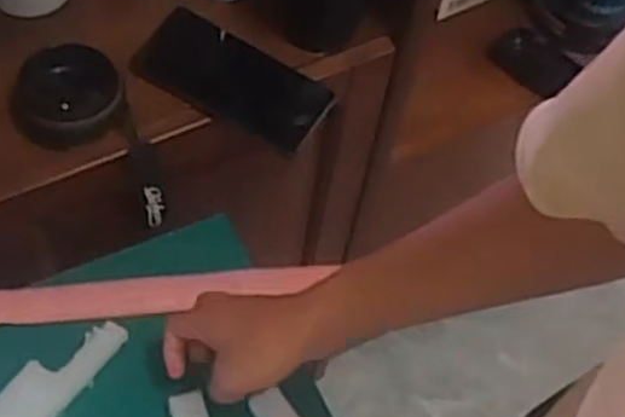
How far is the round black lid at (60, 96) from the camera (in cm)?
71.7
